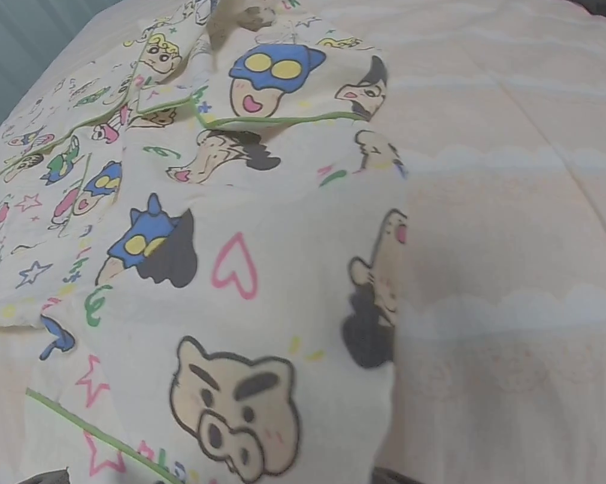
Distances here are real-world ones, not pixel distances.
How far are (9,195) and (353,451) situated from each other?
319 mm

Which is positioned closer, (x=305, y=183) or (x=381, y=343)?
(x=381, y=343)

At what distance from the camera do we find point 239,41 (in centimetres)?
26.2

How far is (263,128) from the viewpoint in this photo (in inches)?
6.27

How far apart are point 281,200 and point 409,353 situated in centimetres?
7.1

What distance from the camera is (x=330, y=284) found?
4.13 inches

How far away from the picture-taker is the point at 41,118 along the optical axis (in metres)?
0.328

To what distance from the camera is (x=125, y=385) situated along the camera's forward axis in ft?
0.304

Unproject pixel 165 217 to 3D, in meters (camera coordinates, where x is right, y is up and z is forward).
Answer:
(-0.057, 0.012, 0.125)

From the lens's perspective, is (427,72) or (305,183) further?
(427,72)

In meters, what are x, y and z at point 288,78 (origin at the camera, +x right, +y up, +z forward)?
(-0.004, 0.086, 0.163)

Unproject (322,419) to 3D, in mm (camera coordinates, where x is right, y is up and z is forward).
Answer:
(7, -46, 75)

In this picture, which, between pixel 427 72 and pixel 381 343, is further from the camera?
pixel 427 72

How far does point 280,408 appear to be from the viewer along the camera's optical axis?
74mm

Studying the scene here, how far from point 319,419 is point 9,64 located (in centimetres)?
189.3

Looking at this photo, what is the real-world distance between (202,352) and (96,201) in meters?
0.140

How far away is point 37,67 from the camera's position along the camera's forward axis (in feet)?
3.568

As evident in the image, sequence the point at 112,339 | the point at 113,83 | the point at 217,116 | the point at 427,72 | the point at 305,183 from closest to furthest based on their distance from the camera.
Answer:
the point at 112,339 < the point at 305,183 < the point at 217,116 < the point at 427,72 < the point at 113,83

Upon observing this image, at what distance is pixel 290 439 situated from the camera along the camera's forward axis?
7.0cm

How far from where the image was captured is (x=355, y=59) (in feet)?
0.562

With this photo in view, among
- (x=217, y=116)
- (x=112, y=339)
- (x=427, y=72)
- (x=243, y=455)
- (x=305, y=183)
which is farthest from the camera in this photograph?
(x=427, y=72)

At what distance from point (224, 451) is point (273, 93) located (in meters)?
0.167

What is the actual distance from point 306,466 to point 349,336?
0.040m
